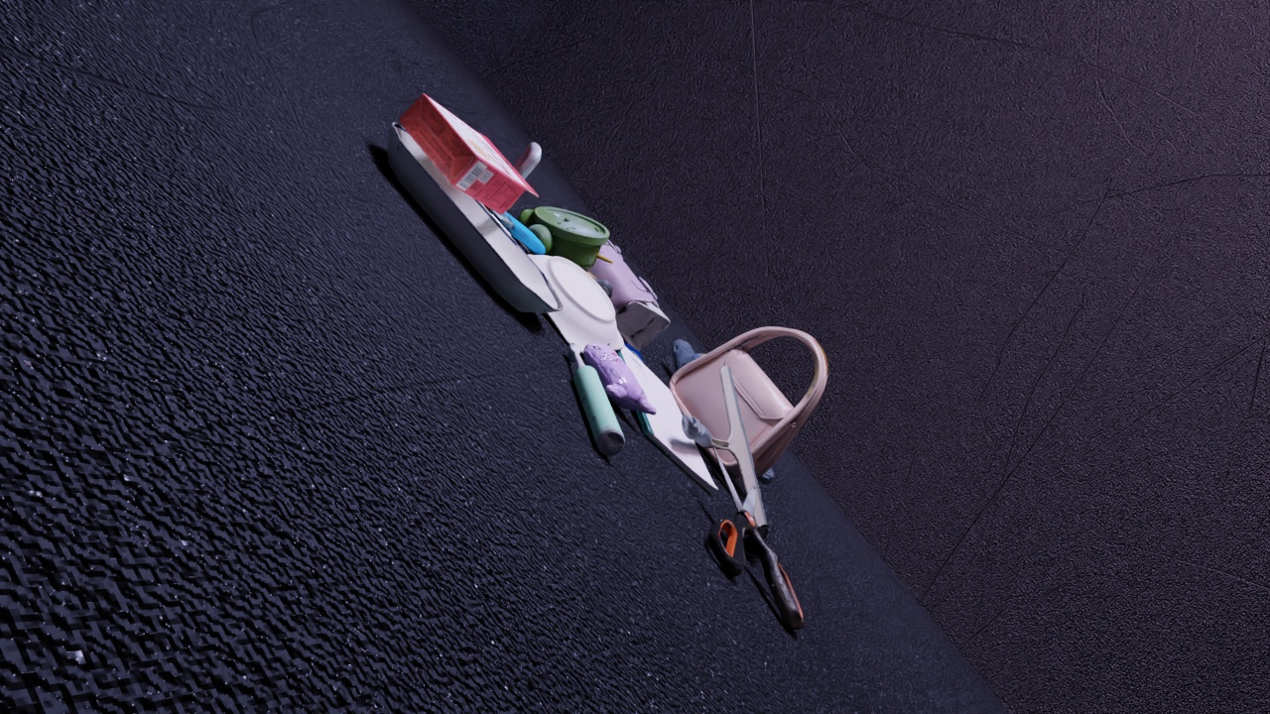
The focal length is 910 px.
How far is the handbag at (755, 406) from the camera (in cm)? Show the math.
Edges: (803, 331), (715, 438)
Real size across the view ~ 21.1 cm
Size in pixels = sqrt((803 - 715)**2 + (438 - 331)**2) = 139 px
Distance from the camera = focal length * real size / size in pixels = 910 * 21.1 / 139 = 138.1 cm
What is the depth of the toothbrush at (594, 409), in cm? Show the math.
Edges: (572, 346), (615, 454)
Real size across the view ~ 11.6 cm
Size in pixels = sqrt((615 - 572)**2 + (454 - 346)**2) = 116 px
Distance from the camera = focal length * real size / size in pixels = 910 * 11.6 / 116 = 91.0 cm
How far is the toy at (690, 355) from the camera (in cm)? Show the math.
Edges: (673, 343), (776, 476)
Real size across the view ~ 29.8 cm
Size in pixels = sqrt((776 - 673)**2 + (476 - 343)**2) = 168 px
Distance from the camera = focal length * real size / size in pixels = 910 * 29.8 / 168 = 161.4 cm
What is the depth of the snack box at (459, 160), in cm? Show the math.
Edges: (411, 104), (513, 205)
Real size across the view ~ 15.8 cm
Size in pixels = sqrt((513 - 411)**2 + (205 - 104)**2) = 144 px
Distance from the camera = focal length * real size / size in pixels = 910 * 15.8 / 144 = 99.8 cm
